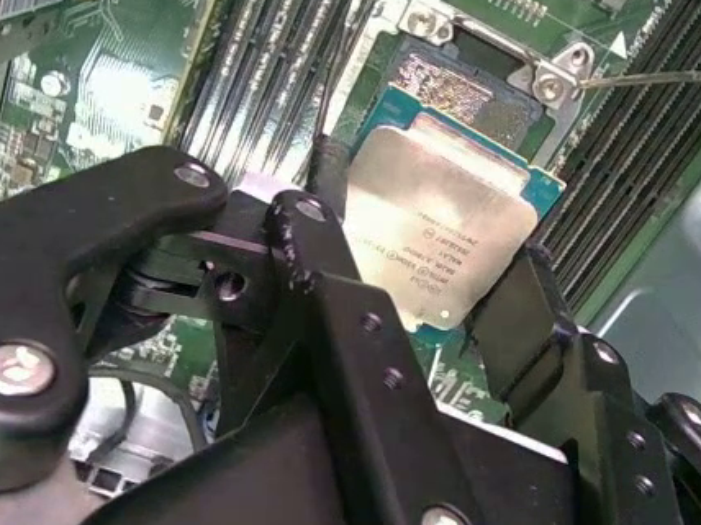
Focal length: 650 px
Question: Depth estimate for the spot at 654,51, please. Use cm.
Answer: 19.9 centimeters

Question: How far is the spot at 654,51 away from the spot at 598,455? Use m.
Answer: 0.158 meters

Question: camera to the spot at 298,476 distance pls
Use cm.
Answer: 6.9 centimeters

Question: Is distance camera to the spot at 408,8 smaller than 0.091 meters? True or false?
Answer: False

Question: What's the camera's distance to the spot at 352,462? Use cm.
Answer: 6.9 centimeters

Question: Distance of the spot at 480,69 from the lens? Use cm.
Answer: 20.6 centimeters

